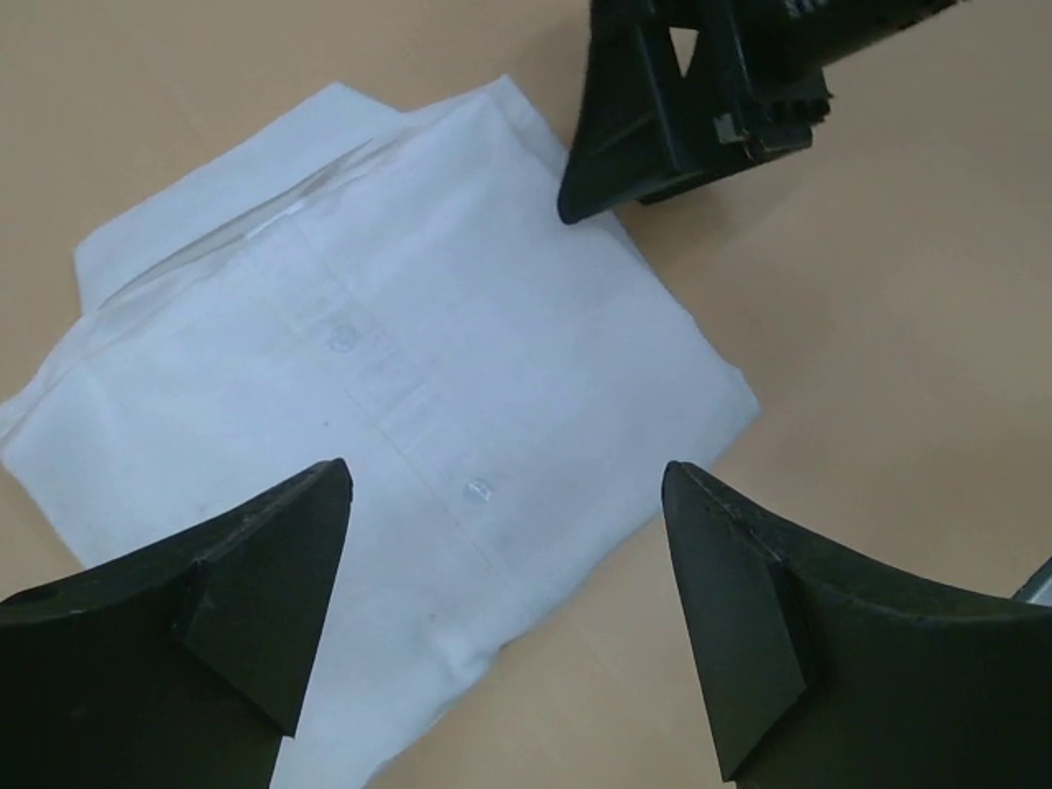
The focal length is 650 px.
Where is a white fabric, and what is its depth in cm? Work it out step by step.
Location: (367, 291)
Edge pixels: (178, 185), (547, 611)
Size in pixels = sqrt((547 - 178)**2 + (611 - 185)**2) = 564 px
Actual size ~ 26.9 cm
Depth = focal length * actual size / size in pixels = 650 * 26.9 / 564 = 31.0 cm
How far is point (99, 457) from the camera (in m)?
0.28
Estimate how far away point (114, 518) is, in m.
0.28
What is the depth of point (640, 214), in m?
0.34
